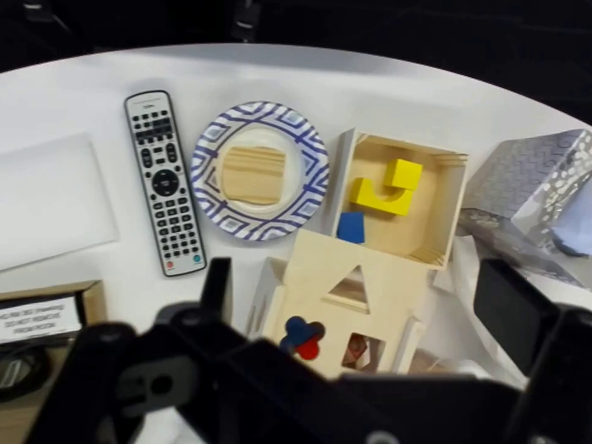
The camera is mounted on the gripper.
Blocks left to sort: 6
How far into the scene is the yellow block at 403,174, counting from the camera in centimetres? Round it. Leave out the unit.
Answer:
51
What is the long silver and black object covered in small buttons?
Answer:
It is a remote control.
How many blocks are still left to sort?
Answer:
There are 6 blocks left to sort.
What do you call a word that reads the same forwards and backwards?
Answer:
It is called a palindrome.
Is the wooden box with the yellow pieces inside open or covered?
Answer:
It is open at the top, so the pieces inside can be seen.
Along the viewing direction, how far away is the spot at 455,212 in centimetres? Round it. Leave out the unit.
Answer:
50
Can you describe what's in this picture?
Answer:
A white table seen from above holds a remote control, a patterned plate with a light wooden piece on it, and wooden boxes with colored blocks, with dark gripper parts in the foreground.
